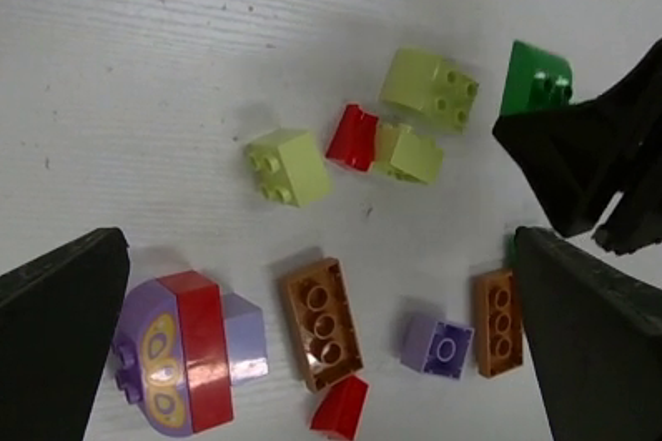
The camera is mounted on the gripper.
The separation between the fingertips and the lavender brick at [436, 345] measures 241 millimeters.
